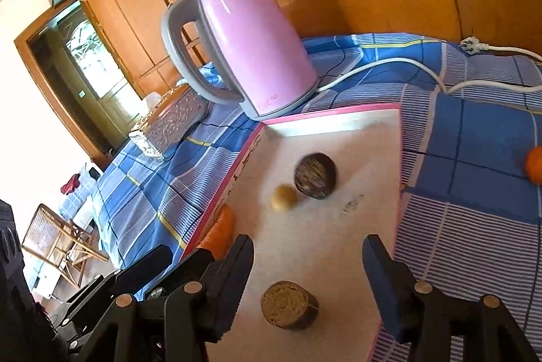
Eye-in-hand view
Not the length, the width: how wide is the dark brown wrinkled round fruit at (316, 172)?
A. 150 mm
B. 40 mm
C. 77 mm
B
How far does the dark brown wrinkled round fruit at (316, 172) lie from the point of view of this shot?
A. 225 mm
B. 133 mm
A
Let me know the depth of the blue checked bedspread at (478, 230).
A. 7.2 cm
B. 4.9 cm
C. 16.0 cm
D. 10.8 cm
C
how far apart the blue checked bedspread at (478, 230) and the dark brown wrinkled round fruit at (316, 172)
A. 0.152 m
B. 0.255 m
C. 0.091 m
A
